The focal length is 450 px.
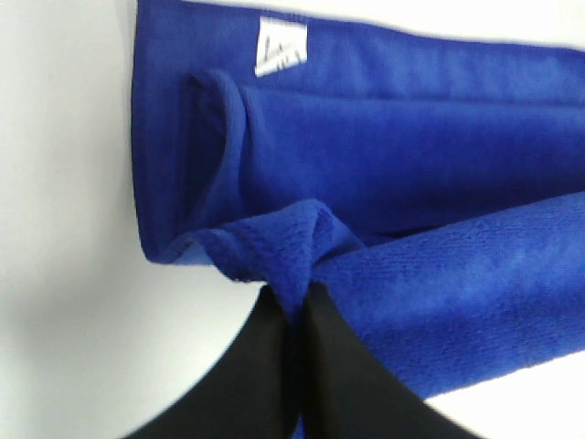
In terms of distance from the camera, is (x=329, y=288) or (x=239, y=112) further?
(x=239, y=112)

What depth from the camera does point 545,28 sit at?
0.972 ft

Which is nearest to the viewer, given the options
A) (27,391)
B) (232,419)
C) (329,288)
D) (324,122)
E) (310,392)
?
(232,419)

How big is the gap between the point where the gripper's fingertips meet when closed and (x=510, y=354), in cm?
8.4

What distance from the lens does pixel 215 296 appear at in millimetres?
212

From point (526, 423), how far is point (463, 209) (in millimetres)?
148

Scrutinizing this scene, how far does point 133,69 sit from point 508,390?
0.28 m

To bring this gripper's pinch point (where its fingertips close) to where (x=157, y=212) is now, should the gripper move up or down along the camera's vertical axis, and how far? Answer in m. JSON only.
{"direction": "up", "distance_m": 0.026}

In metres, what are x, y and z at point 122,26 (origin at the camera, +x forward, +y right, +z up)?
(0.198, -0.073, 0.075)

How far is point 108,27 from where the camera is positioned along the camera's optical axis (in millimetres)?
195

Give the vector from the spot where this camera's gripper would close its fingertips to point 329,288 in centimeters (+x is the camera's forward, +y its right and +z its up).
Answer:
(1.3, 1.2, 0.5)

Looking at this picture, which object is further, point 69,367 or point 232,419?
point 69,367

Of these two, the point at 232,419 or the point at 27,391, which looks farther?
the point at 27,391

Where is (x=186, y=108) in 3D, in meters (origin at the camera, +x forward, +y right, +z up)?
(0.206, -0.047, 0.042)

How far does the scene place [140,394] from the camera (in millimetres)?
198

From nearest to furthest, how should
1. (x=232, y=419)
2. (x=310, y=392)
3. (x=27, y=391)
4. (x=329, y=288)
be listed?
(x=232, y=419), (x=310, y=392), (x=329, y=288), (x=27, y=391)

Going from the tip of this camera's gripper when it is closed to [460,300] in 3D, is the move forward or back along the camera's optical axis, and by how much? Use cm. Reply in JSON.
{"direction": "forward", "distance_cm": 3.1}

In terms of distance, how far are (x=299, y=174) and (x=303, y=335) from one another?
12.9cm

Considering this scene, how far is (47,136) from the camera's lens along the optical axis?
0.19 m

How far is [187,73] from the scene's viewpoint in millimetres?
206

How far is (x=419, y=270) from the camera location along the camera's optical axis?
0.15 meters

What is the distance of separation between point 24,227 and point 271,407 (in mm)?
157

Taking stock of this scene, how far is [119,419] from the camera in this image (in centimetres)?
19.5

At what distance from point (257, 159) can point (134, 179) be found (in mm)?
55

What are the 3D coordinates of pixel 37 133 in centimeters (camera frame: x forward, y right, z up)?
(18.5, -10.3, 2.7)

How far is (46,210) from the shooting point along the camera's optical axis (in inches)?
7.31

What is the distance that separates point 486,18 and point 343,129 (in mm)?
127
